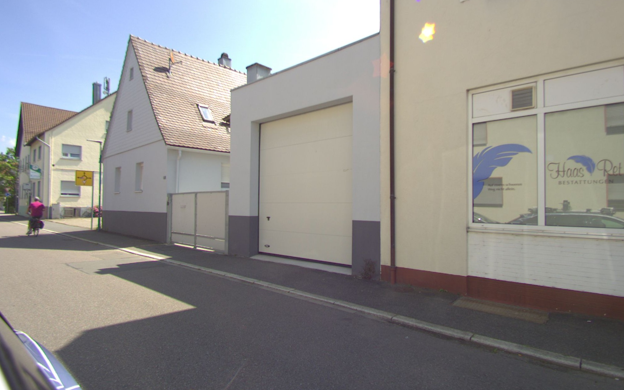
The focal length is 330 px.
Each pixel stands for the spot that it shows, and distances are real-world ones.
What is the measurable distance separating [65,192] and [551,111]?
3926 cm

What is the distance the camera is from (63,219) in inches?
1265

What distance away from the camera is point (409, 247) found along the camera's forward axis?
6017mm

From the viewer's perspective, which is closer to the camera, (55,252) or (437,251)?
(437,251)

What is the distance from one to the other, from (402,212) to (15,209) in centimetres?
5606

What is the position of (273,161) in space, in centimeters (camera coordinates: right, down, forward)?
(-104, -89, 897)

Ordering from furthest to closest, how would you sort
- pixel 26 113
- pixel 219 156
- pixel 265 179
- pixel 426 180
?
pixel 26 113 → pixel 219 156 → pixel 265 179 → pixel 426 180

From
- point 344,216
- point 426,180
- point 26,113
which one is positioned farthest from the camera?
point 26,113

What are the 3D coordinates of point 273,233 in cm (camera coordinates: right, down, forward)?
(-105, 101, 886)

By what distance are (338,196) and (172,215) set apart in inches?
304

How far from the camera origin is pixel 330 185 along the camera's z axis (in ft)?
25.2

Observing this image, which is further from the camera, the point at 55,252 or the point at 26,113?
the point at 26,113

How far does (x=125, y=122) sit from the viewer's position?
16200 mm

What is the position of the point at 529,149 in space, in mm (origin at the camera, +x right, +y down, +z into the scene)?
(3248, -653, 4969)

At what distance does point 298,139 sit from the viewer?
8372mm

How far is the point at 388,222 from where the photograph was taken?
20.8ft

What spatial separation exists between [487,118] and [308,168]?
13.4ft

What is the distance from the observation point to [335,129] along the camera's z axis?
7.64m

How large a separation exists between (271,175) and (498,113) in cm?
554

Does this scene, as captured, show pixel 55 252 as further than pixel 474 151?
Yes

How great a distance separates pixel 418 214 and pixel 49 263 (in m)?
9.56

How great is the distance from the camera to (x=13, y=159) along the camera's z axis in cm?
5422

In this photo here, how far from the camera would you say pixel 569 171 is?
465 centimetres
